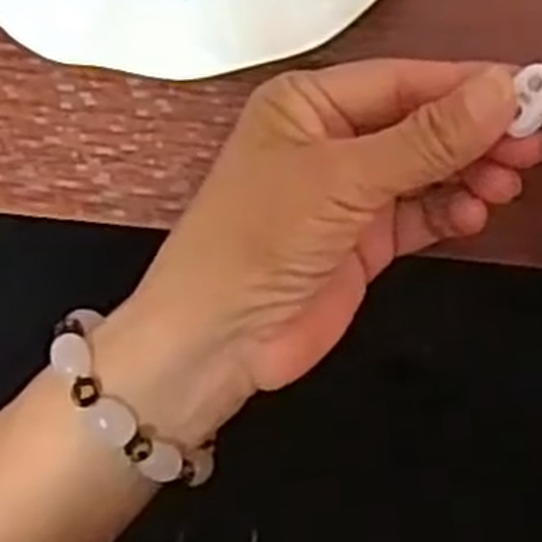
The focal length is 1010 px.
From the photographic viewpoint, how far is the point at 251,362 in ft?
0.982

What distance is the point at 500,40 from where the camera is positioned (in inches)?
13.63

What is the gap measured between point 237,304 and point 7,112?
0.444 feet

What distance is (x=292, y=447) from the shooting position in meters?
0.408

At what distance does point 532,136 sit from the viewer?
29.0 centimetres

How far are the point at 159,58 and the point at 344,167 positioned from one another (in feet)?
0.310

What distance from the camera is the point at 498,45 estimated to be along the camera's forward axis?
0.347 meters

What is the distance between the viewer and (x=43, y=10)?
342 millimetres

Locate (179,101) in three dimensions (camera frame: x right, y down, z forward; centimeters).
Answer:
(-3.3, -6.0, 35.9)

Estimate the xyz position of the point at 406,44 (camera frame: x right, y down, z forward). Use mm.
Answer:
(48, -80, 349)

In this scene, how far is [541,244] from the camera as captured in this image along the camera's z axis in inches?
13.92

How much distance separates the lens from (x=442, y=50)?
0.349 metres

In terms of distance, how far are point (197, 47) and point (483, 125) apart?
0.106m

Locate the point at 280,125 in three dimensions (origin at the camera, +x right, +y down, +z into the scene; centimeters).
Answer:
(0.3, -4.4, 30.2)

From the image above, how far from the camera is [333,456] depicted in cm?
41.1

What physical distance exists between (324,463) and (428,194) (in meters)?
0.131

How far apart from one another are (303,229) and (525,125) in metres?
0.072
